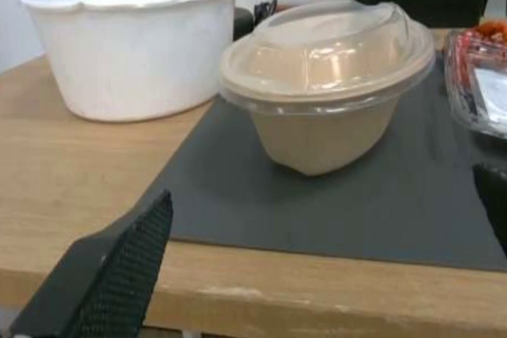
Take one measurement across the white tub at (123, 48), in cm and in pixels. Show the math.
True span: about 18.2 cm
Edges: (47, 55), (231, 39)
Span in the image = sqrt((231 - 47)^2 + (55 - 39)^2) = 185 px
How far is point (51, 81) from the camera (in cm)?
47.6
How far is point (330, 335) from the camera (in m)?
0.187
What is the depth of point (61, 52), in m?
0.339
